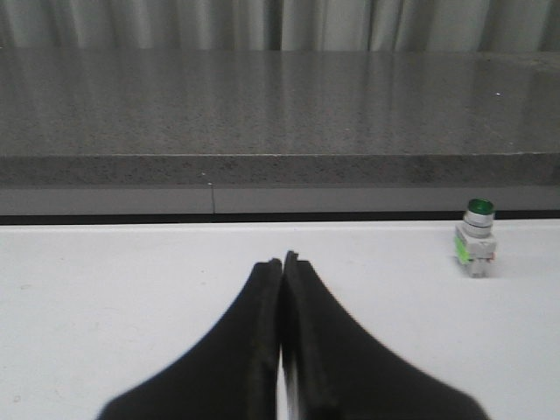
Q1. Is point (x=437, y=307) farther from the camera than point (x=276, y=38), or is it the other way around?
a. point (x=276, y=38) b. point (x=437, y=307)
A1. a

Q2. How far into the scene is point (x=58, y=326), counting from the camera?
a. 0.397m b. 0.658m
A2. a

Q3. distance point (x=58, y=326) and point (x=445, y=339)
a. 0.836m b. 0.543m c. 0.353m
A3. c

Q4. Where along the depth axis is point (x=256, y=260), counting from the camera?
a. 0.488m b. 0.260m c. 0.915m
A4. a

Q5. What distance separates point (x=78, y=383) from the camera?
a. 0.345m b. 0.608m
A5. a

